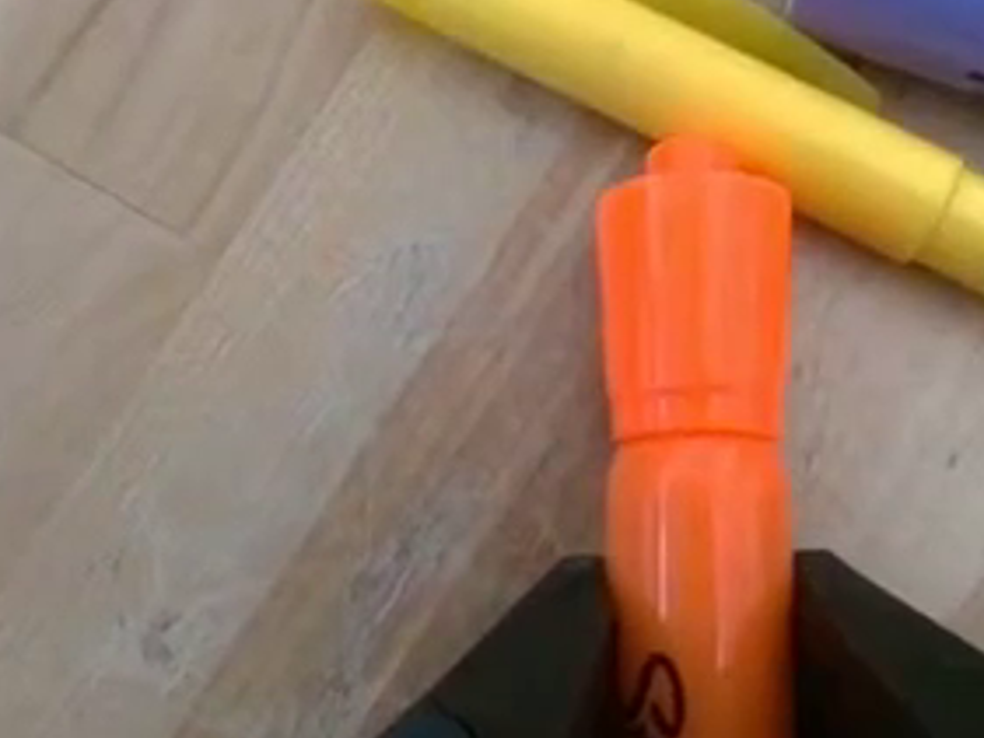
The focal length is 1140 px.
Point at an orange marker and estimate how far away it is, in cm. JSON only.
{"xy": [695, 225], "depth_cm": 9.4}
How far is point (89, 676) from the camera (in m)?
0.10
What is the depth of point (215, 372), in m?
0.10
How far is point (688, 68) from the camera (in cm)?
10.0
